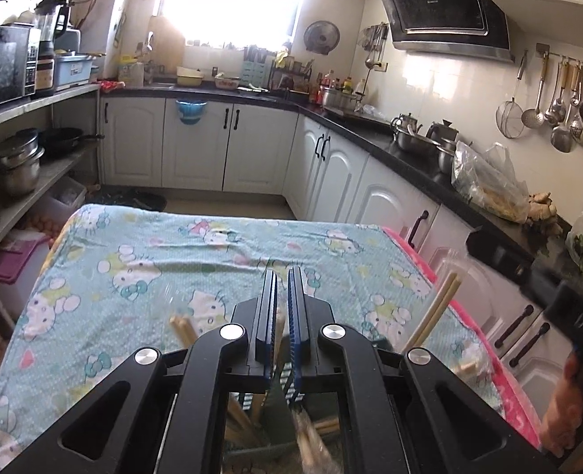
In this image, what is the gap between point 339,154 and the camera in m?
1.17

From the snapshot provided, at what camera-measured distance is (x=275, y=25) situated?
1.71m

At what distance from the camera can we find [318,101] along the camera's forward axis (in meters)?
1.73

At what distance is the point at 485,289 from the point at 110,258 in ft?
2.54

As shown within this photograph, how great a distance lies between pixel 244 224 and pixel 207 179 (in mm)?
1229

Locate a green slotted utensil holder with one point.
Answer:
(275,416)

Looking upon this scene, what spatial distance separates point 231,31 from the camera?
5.419 ft

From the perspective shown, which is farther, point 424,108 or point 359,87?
point 359,87

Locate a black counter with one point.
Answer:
(412, 159)

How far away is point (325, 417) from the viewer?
8.31 inches

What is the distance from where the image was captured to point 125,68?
4.569ft

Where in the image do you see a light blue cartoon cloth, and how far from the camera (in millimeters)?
[190,261], 451 millimeters

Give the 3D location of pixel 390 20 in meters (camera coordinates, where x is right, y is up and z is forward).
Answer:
(0.657, 1.347, 1.245)

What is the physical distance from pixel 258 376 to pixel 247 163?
173.4 cm

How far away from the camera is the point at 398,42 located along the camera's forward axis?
4.224ft

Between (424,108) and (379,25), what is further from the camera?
(379,25)

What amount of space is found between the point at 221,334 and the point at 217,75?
2043mm

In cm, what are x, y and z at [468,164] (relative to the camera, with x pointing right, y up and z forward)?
(43.7, 16.7, 55.3)

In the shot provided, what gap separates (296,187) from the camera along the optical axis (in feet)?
5.43

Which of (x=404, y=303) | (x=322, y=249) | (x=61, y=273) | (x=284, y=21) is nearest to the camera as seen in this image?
(x=61, y=273)
